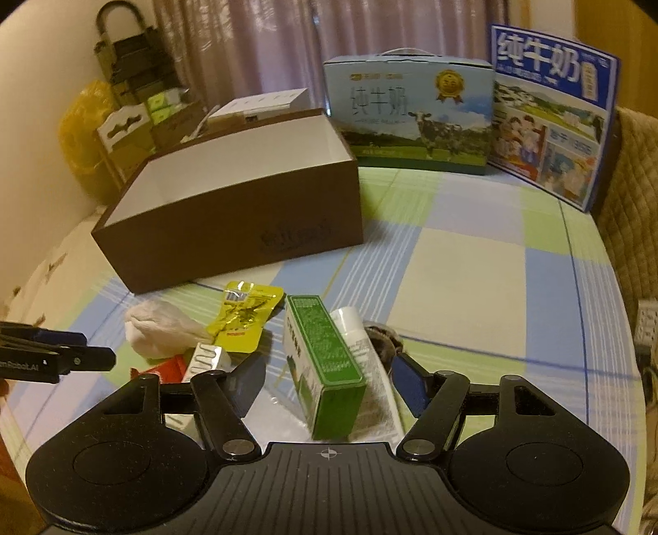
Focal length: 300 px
The spot at pixel 485,389 lies at roughly 3 inches from the camera.
In this image, the depth of the spot at pixel 220,76 is roughly 55 inches.
The spot at pixel 346,25 sits 40 inches from the camera.
